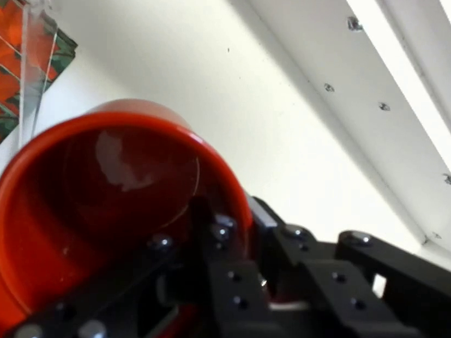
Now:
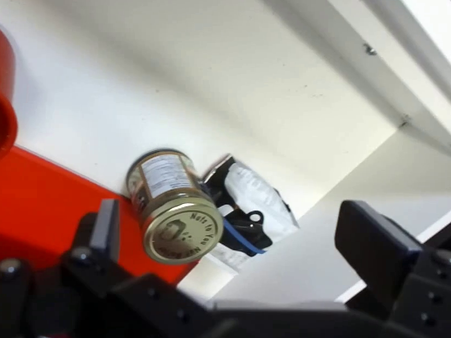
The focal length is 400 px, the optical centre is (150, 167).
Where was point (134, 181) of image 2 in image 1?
hidden
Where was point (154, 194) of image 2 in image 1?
hidden
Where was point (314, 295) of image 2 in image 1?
out of view
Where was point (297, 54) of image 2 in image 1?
[347, 173]
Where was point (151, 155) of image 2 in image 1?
hidden
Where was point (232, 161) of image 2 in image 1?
hidden
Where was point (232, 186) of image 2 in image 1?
hidden
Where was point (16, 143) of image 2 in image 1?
hidden
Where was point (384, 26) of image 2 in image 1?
out of view
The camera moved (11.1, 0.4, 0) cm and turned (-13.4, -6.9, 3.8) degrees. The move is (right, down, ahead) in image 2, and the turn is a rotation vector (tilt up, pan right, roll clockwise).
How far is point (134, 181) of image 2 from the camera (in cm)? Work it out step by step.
Same point in image 1: hidden, so can't triangulate
Depth by eye ≈ 39.8 cm
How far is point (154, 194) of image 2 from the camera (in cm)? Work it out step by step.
Same point in image 1: hidden, so can't triangulate
Depth by eye ≈ 35.9 cm
